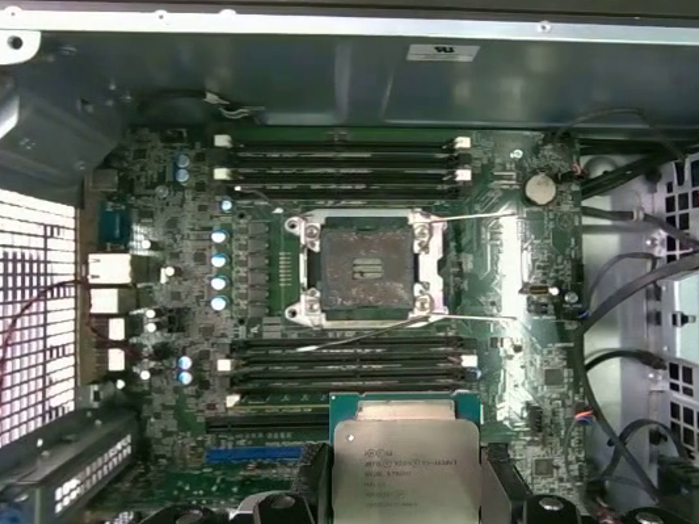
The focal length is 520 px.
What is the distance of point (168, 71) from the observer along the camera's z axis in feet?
0.817

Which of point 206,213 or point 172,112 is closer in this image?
point 172,112

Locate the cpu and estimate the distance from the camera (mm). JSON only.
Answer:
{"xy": [405, 482], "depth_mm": 149}

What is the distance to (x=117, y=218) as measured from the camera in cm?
32.3

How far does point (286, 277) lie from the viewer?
1.090 ft

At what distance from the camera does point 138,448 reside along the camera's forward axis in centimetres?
32.5

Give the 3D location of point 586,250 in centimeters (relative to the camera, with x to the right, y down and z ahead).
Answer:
(16.5, -0.8, 35.2)

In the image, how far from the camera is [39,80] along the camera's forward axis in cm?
20.6

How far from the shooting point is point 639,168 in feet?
1.131

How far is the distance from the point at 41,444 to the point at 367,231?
0.207 m

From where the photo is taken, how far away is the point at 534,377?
1.097 feet

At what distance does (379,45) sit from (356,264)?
15.1 cm

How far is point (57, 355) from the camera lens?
273 mm

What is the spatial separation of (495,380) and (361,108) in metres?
0.190

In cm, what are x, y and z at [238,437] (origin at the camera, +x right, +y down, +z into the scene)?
(-7.0, 11.0, 32.9)

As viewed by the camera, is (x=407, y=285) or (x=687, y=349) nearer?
(x=687, y=349)

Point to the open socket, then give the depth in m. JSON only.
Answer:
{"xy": [366, 263], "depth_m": 0.332}

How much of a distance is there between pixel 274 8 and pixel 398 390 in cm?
22.8
